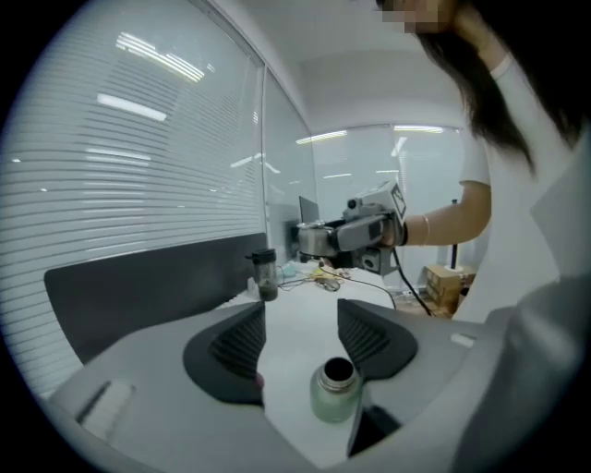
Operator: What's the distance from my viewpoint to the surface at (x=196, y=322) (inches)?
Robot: It's roughly 2.1 inches from the lens.
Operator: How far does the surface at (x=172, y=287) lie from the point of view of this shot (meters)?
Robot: Somewhere near 0.285 meters.
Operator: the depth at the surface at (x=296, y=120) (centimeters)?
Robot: The camera is 131.5 centimeters from the surface at (x=296, y=120).
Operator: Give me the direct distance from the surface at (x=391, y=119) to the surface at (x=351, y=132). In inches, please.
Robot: Roughly 25.0 inches in a straight line.
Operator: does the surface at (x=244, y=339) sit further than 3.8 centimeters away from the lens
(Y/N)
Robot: Y
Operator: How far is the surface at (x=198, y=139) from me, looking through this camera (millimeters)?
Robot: Around 375 millimeters.
